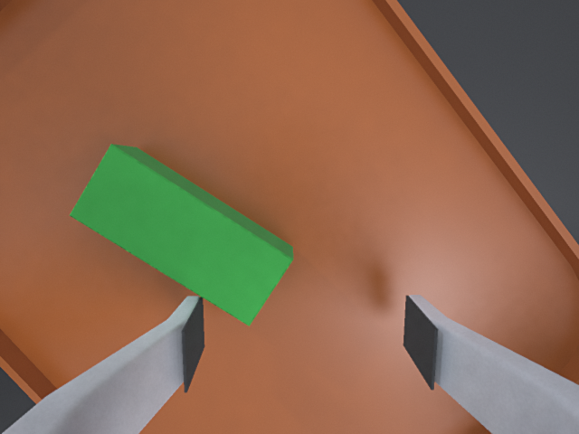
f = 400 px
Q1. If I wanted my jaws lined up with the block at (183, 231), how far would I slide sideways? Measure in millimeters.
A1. 48 mm left.

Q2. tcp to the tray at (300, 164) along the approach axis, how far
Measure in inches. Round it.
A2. Roughly 1 in.

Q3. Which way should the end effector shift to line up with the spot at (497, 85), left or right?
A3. Right.

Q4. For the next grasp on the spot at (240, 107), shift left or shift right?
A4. Left.

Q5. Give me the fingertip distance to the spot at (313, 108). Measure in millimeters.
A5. Roughly 92 mm.

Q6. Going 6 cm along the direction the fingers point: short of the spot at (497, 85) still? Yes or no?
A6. No.

